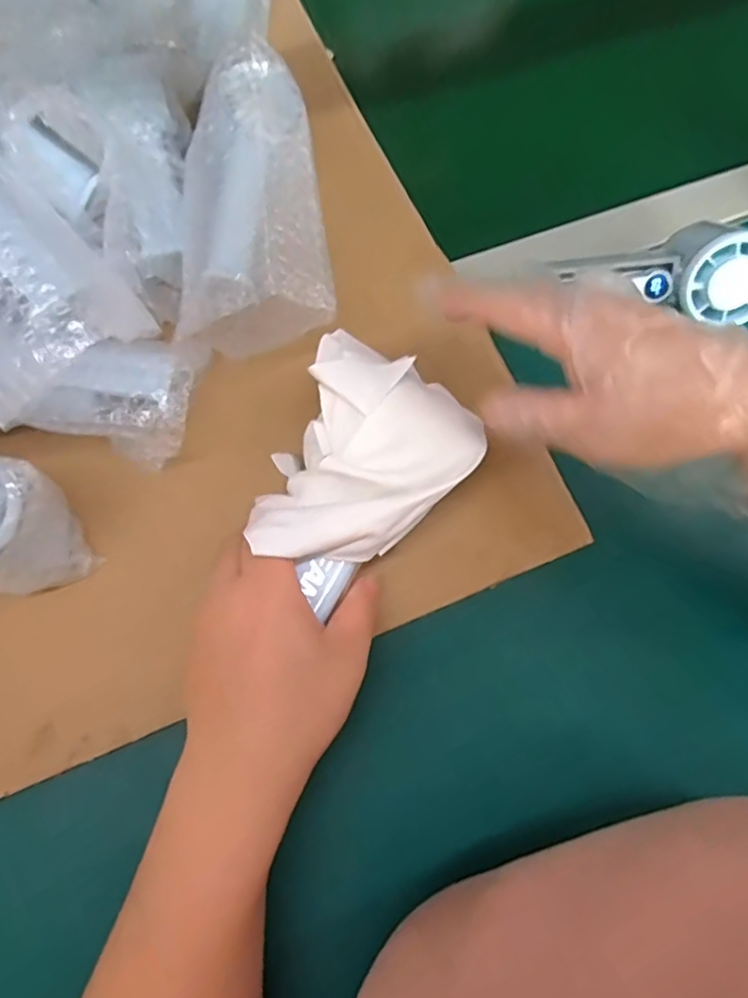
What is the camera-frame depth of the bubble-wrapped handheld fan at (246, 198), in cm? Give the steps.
Edge pixels: (260, 38), (244, 357)
Physical size across the line of sight ≈ 19.9 cm
Size in the image = √((260 - 244)² + (357 - 38)²) = 319 px
Focal length ≈ 610 px
Depth = focal length · physical size / size in the image = 610 · 19.9 / 319 = 38.1 cm
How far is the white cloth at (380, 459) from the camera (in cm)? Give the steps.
Edge pixels: (345, 331), (255, 556)
Physical size across the line of sight ≈ 12.9 cm
Size in the image = √((345 - 255)² + (556 - 331)²) = 242 px
Depth = focal length · physical size / size in the image = 610 · 12.9 / 242 = 32.5 cm
